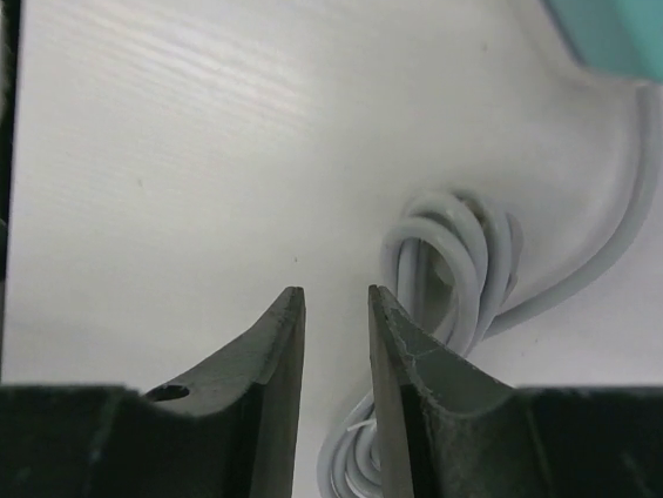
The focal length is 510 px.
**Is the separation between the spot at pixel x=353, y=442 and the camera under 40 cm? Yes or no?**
Yes

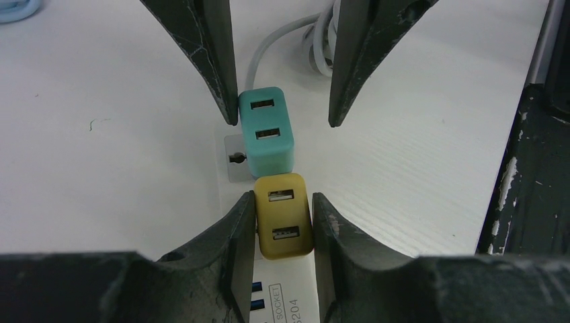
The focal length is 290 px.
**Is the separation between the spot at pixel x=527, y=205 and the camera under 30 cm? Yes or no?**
Yes

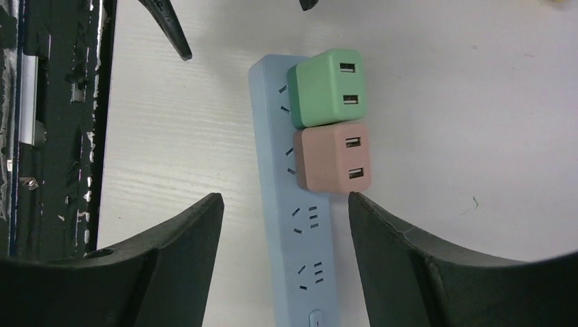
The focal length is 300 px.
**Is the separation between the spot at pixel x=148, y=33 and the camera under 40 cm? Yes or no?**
Yes

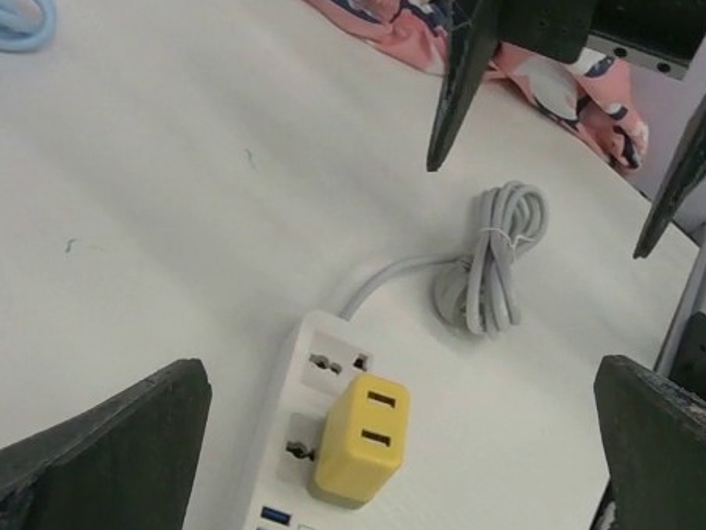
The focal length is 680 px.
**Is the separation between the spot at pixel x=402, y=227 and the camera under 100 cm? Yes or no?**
Yes

